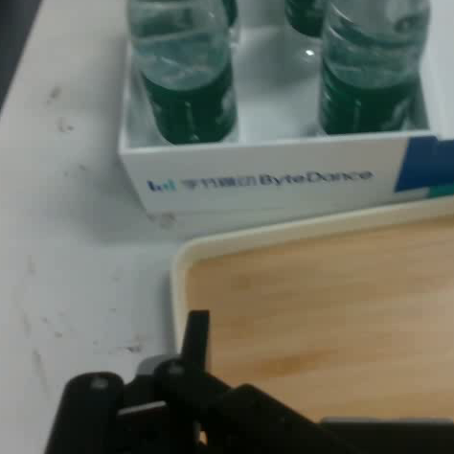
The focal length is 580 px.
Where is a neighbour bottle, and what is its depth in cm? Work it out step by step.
Pixel: (375, 33)
Edges: (322, 62), (418, 66)
Size in the image = sqrt((418 - 322)^2 + (66 - 62)^2) = 96 px
Physical size ≈ 5.6 cm
Distance from the camera = focal length * physical size / size in the image = 580 * 5.6 / 96 = 33.8 cm
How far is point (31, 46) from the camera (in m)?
0.521
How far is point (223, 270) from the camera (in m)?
0.403
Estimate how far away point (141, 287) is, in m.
0.405
